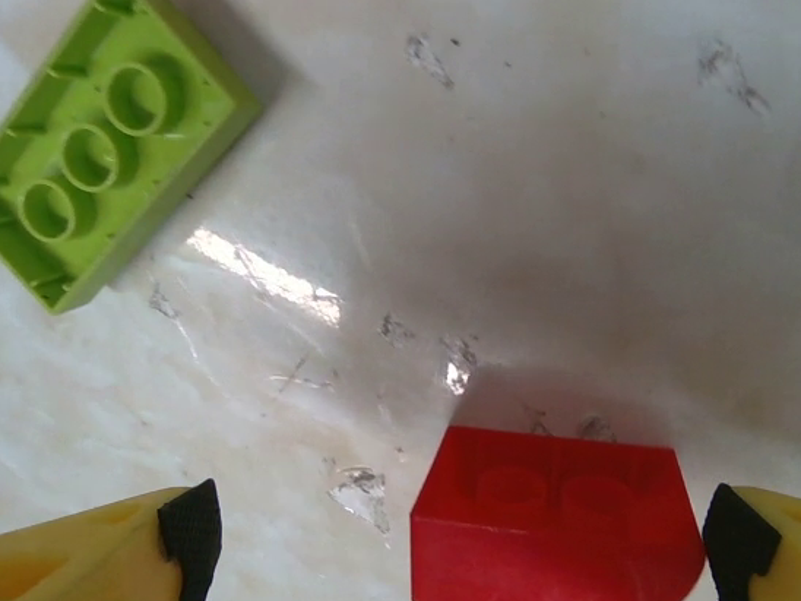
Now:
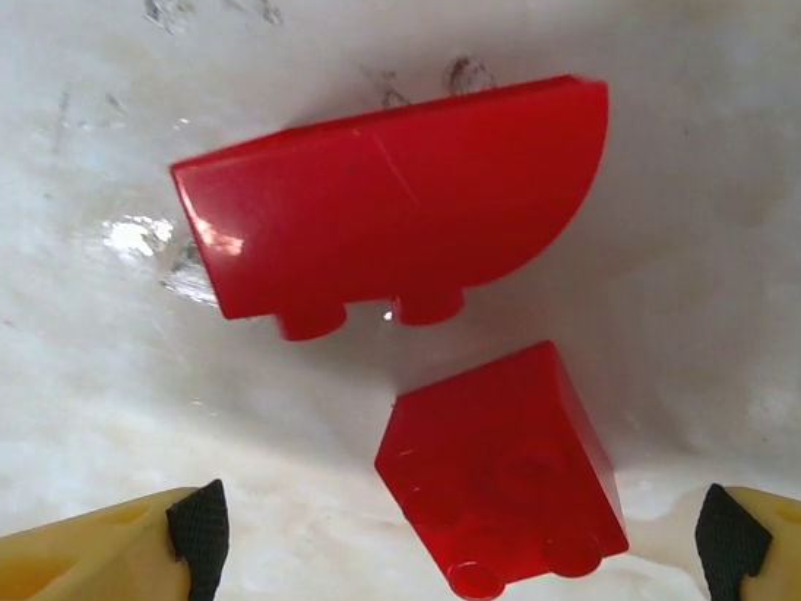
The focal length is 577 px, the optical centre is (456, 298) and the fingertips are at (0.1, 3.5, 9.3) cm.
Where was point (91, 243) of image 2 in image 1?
[283, 453]
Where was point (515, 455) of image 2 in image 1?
out of view
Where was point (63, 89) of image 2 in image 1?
[302, 357]
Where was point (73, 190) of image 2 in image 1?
[283, 417]
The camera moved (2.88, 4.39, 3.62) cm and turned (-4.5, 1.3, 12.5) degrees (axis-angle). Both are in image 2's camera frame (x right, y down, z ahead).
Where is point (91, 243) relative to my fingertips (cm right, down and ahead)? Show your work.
Match in image 1: (283, 453)
Lens distortion: small
Corrected for the turn = (283, 453) rotated by (4.5, -1.3, -12.5) degrees = (305, 441)
Parallax in x = 305 − 91 = 214 px
Pixels from centre = 305 − 456 = -151 px
Depth = (focal length × move right − pixels from centre × move ahead) ÷ parallax = (577 × 2.88 − (-151) × 3.62) ÷ 214 = (1661.76 − (-546.62)) ÷ 214 = 2208.38 ÷ 214 = 10.3 cm
Right of the camera = (x − centre x) × depth ÷ focal length = (91 − 456) × 10.3 ÷ 577 = -6.5 cm
Down from the camera = (y − centre y) × depth ÷ focal length = (243 − 298) × 10.3 ÷ 577 = -1.0 cm
From the fingertips = (right, down, depth) − fingertips = (-6.5, -1.0, 10.3) − (0.1, 3.5, 9.3) = (-6.6, -4.5, 1.0) cm
If I closed now, would that point be between the fingertips? no
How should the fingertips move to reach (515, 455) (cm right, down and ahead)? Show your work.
Match in image 1: out of view, so can't triangulate
Estimated depth ≈ 8.5 cm
Right of the camera = (x − centre x) × depth ÷ focal length = (515 − 456) × 8.5 ÷ 577 = 0.9 cm
Down from the camera = (y − centre y) × depth ÷ focal length = (455 − 298) × 8.5 ÷ 577 = 2.3 cm
From the fingertips = (right, down, depth) − fingertips = (0.9, 2.3, 8.5) − (0.1, 3.5, 9.3) = (0.8, -1.2, -0.8) cm
If I closed now, would that point be between the fingertips? maybe
